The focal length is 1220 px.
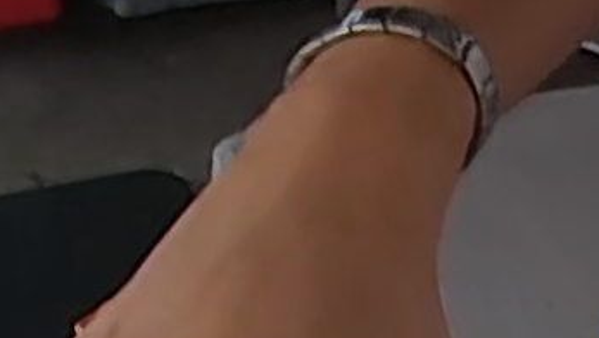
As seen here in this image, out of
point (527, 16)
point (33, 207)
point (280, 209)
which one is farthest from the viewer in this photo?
point (33, 207)

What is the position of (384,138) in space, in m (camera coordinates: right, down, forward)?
(0.018, -0.007, 0.272)

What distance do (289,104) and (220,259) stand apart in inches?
1.97

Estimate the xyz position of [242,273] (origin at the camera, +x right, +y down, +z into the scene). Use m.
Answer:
(-0.012, 0.022, 0.258)

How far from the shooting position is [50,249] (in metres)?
1.15

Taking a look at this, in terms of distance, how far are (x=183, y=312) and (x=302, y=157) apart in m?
0.04

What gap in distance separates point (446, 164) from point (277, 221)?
0.04 m

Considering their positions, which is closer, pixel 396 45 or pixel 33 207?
pixel 396 45

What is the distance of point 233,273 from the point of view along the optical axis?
259mm

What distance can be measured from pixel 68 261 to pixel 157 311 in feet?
2.98

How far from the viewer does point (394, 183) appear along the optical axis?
0.27 m

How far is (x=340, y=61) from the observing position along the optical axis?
29.5cm

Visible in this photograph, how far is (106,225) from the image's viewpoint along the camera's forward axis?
3.826 ft

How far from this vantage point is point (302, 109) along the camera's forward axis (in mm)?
290

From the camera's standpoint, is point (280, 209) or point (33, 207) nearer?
point (280, 209)

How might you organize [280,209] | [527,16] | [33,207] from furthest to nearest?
[33,207]
[527,16]
[280,209]

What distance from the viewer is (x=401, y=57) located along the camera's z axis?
28.8cm

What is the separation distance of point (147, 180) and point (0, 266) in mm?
168

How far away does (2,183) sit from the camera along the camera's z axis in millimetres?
2770

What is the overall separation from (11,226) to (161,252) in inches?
35.50

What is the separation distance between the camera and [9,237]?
3.771 feet

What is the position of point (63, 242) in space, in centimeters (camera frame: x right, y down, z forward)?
(-22.5, 7.0, 115.2)
